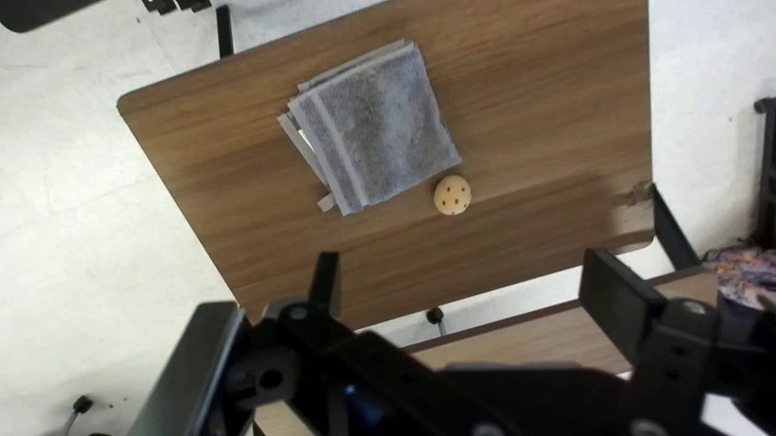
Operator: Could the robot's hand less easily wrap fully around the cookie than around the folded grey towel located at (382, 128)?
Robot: No
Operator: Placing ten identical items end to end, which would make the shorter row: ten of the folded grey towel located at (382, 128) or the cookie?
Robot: The cookie
